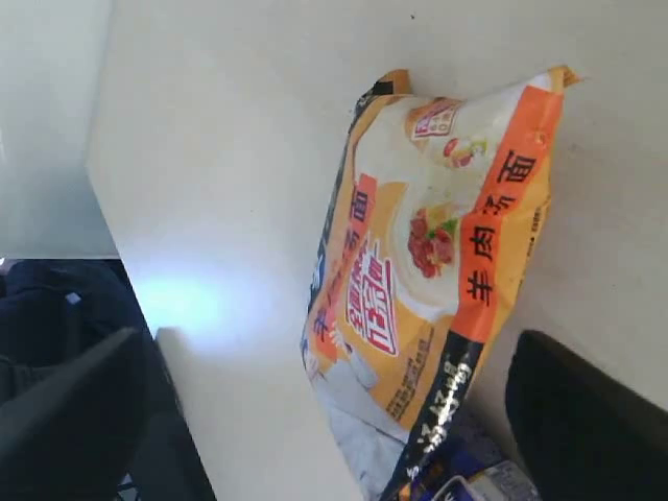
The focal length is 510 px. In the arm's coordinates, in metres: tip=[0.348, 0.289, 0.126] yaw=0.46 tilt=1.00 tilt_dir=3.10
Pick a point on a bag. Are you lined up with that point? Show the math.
Bag: at (439, 204)
Going straight down, the gripper lands at: (603, 330)
Error right in the image: about -0.018 m
Error up in the image: about 0.045 m
Image right, in the arm's axes = (cos(yaw), sin(yaw)) = (cos(0.46), sin(0.46)) = (0.896, 0.444)
Image up, in the arm's axes = (-sin(yaw), cos(yaw)) = (-0.444, 0.896)
Move = error right * image right + error up * image up = -0.018 * (0.896, 0.444) + 0.045 * (-0.444, 0.896) = (-0.036, 0.032) m
Target = tip + move = (0.348, 0.289) + (-0.036, 0.032) = (0.312, 0.321) m
Length of the move = sqrt((-0.036)^2 + 0.032^2) = 0.048 m
Lined up (within 0.02 m)? 0.048 >= 0.02, so no
